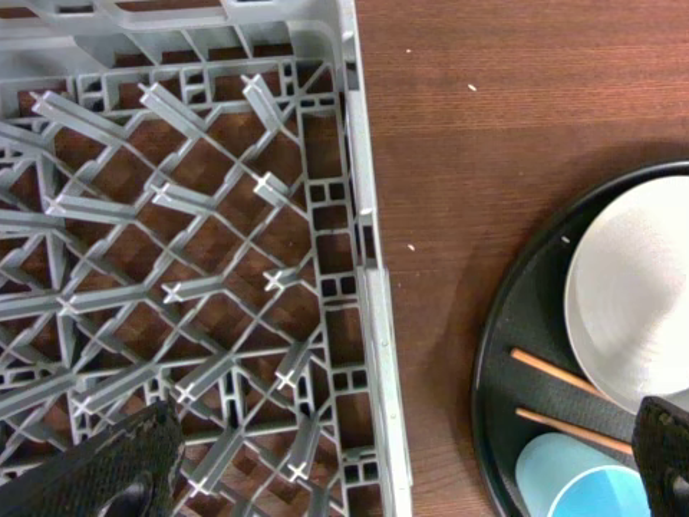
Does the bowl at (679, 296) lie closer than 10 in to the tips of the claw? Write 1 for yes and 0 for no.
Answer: 0
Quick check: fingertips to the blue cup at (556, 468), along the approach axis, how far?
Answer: About 5.5 in, forward only.
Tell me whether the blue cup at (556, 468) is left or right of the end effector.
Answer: Going by the photo, right.
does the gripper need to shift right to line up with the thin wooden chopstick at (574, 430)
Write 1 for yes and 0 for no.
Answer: 1
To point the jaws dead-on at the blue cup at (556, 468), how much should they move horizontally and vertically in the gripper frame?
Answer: The alignment correction needed for the blue cup at (556, 468) in the tool frame is 3.7 in to the right and 7.1 in down.
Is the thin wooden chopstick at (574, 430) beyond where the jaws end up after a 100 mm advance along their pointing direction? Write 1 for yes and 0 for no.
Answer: 1
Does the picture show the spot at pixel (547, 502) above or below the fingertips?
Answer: In the picture, the spot at pixel (547, 502) is below the fingertips.
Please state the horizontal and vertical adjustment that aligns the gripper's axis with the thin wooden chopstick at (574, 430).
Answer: Move 5.0 in to the right and 8.1 in down.
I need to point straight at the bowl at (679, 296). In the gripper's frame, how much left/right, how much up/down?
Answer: The in-plane displacement from the gripper axis to the bowl at (679, 296) amounts to 8.4 in to the right and 4.6 in down.
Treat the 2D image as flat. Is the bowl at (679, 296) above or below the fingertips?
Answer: In the 2D image, the bowl at (679, 296) is above the fingertips.
